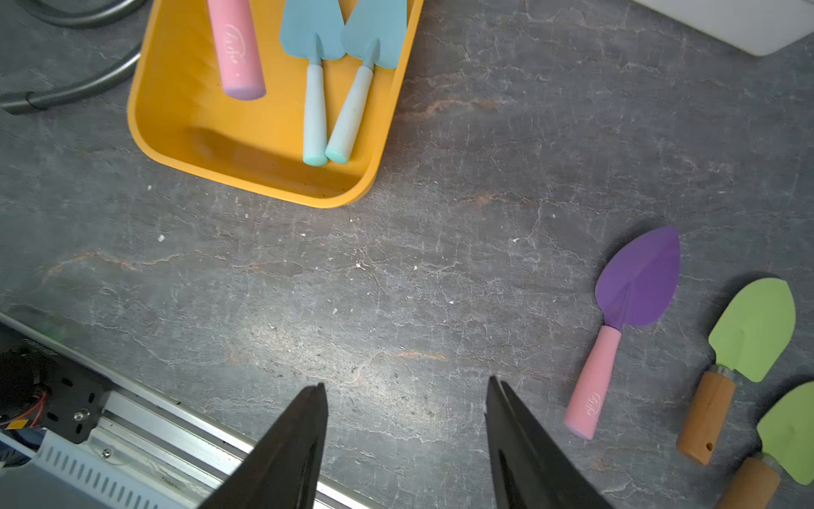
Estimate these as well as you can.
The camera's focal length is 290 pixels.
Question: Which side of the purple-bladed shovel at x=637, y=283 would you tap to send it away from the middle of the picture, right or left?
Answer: Left

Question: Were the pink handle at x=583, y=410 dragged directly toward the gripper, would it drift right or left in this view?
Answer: Left

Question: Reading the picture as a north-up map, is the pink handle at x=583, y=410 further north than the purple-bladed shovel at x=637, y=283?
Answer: No

